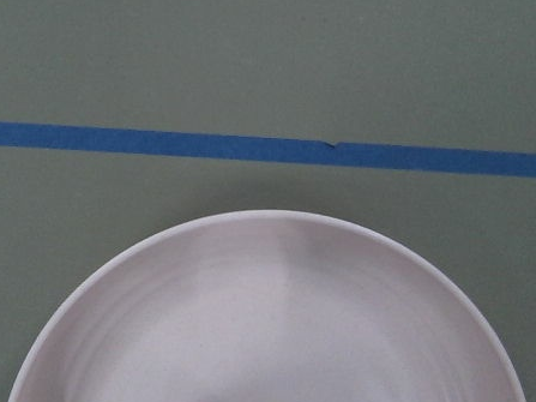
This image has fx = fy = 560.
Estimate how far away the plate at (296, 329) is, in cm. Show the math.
Actual span ≈ 17.8 cm
Edge pixels: (29, 352), (505, 352)
Span in the image = 505 - 29 = 476 px
Distance = focal length × actual span / span in the image = 560 × 17.8 / 476 = 20.9 cm
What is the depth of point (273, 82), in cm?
23.3
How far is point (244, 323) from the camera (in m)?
0.230
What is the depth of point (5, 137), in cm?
23.3
